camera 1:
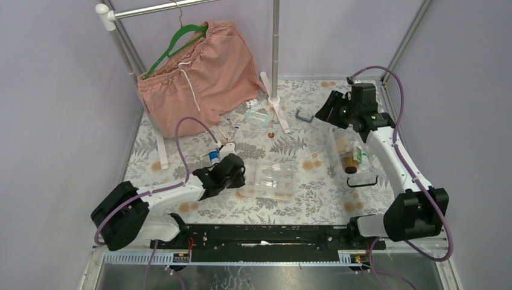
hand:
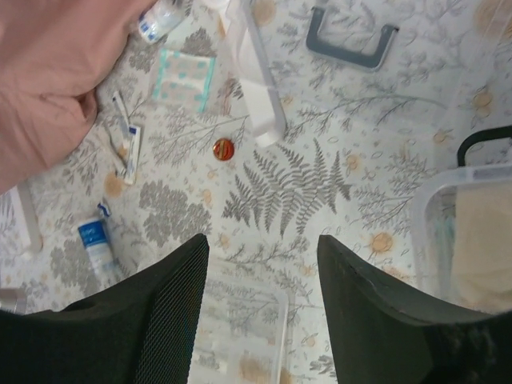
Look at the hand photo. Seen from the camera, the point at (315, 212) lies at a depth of 35.6 centimeters.
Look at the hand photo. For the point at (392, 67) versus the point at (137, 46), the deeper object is the point at (137, 46).
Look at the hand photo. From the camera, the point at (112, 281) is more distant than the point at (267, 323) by 13.7 centimeters.
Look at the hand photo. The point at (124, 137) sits 49.4 centimeters from the camera.
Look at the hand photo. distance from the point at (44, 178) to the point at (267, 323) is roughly 48.3 centimeters
